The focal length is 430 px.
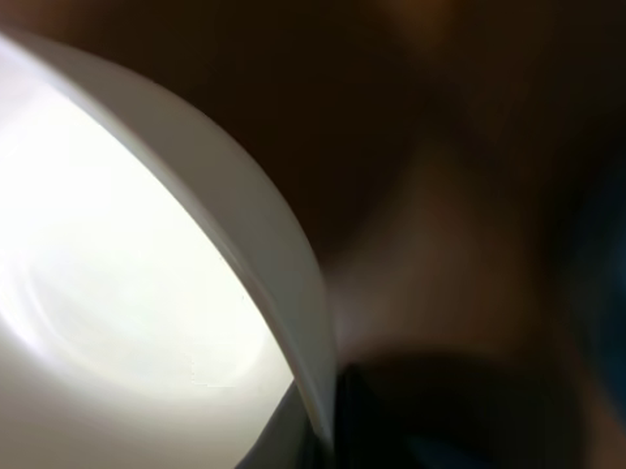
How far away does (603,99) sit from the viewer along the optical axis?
192mm

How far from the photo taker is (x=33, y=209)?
13.3 centimetres

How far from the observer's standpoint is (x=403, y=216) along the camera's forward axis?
20.5 centimetres

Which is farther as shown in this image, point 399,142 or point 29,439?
point 399,142

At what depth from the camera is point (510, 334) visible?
214 mm

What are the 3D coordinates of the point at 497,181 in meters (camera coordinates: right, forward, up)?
(0.088, 0.200, 0.025)

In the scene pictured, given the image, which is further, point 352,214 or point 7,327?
point 352,214

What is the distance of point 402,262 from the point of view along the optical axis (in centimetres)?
20.9

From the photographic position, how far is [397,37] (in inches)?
7.46

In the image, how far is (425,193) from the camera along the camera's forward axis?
0.202 meters

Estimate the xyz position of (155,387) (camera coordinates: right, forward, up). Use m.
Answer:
(-0.056, 0.151, -0.054)

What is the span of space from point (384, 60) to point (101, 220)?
137 millimetres

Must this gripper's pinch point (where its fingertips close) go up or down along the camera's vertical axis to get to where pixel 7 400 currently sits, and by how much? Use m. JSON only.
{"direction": "down", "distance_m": 0.022}

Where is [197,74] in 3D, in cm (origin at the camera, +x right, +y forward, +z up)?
(-5.3, 19.5, 7.3)

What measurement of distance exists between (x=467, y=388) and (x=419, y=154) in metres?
0.126

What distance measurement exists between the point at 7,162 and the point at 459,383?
0.712 ft

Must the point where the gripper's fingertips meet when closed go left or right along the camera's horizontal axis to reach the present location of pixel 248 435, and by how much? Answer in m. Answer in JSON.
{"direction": "left", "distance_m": 0.022}

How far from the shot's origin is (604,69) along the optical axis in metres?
0.189

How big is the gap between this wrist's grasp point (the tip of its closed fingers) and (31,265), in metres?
0.107

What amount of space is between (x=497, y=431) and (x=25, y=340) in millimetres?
225

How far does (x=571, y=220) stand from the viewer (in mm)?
202

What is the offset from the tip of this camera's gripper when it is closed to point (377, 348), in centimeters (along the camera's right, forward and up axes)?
(3.2, 12.3, -2.5)

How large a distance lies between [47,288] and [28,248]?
0.59 inches

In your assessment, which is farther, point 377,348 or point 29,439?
point 377,348

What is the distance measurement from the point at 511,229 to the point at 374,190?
0.070m
